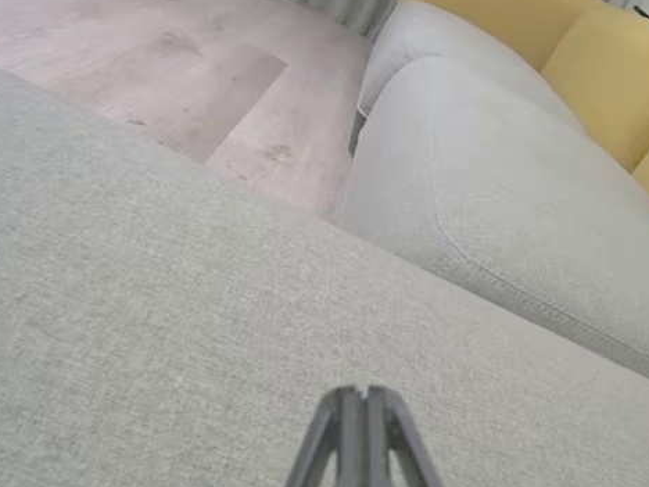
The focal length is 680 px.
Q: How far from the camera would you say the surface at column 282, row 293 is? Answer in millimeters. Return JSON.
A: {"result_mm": 297}
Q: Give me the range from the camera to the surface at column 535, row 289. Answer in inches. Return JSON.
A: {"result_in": 23.9}
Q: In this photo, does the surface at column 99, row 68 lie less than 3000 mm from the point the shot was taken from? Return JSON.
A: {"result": true}
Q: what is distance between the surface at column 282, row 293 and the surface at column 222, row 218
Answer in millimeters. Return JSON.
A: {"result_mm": 67}
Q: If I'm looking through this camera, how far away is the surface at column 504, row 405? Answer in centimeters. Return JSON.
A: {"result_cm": 29.5}
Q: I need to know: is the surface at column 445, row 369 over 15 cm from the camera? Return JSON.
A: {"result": true}
